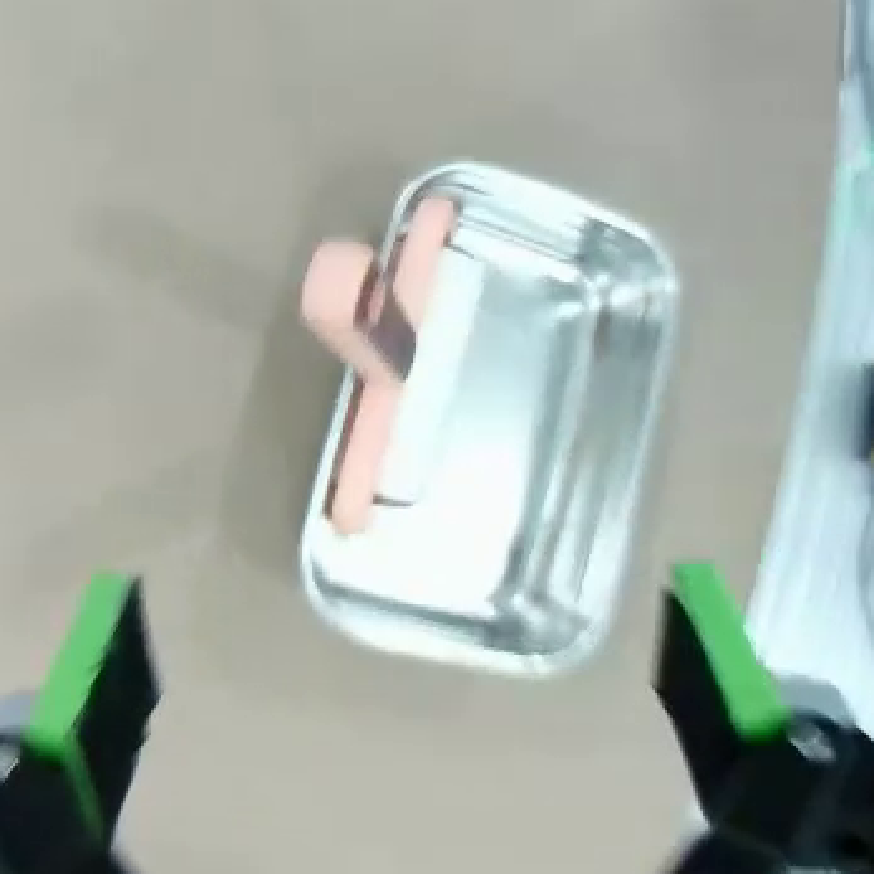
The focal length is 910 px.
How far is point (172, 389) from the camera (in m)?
0.371
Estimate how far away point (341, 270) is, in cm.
22.9
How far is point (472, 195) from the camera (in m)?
0.374
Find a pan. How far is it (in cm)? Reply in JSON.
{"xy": [532, 449], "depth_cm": 40.8}
